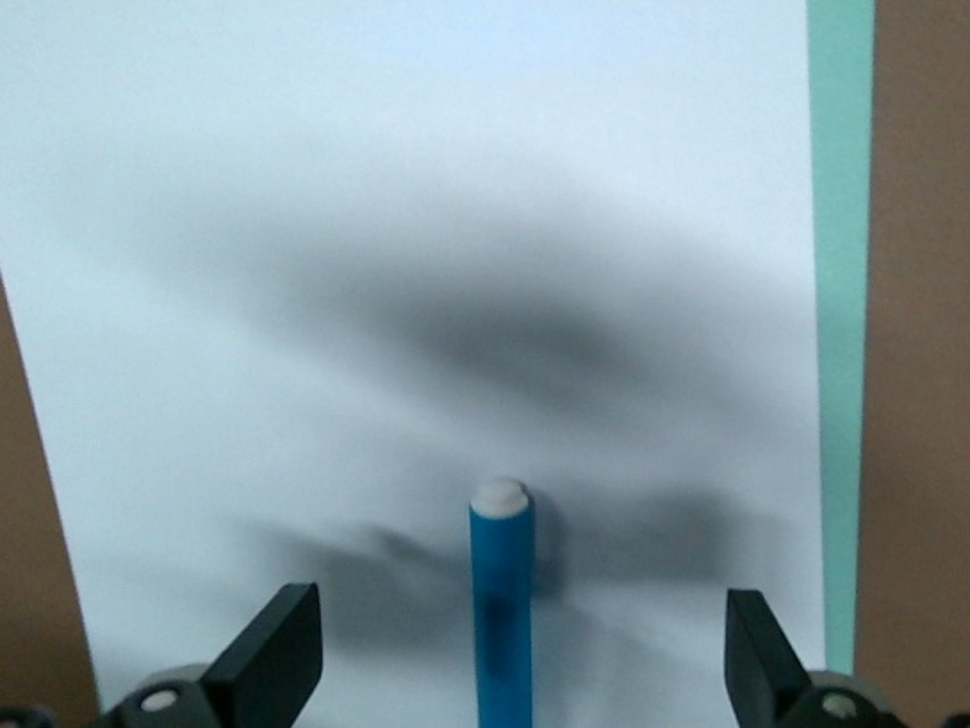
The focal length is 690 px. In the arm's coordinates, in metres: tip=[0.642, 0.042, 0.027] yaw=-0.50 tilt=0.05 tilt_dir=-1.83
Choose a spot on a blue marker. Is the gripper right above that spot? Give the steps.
Blue marker: at (501, 511)
Spot straight below the gripper: (532, 567)
Gap right in the picture ≈ -0.007 m
Gap up in the picture ≈ 0.015 m
Picture right, in the arm's axes = (cos(yaw), sin(yaw)) = (cos(-0.50), sin(-0.50)) = (0.878, -0.479)
Picture up, in the arm's axes = (-sin(yaw), cos(yaw)) = (0.479, 0.878)
Move = gap right * picture right + gap up * picture up = -0.007 * (0.878, -0.479) + 0.015 * (0.479, 0.878) = (0.001, 0.017) m
Target = tip + move = (0.642, 0.042) + (0.001, 0.017) = (0.643, 0.059) m
Length of the move = sqrt(0.001^2 + 0.017^2) = 0.017 m
Lined up (within 0.02 m)? 0.017 < 0.02, so yes
